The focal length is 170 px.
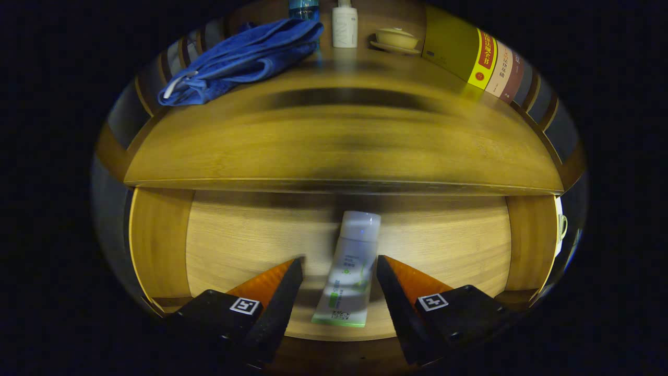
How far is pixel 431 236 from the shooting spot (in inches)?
5.93

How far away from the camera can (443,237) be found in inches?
5.89
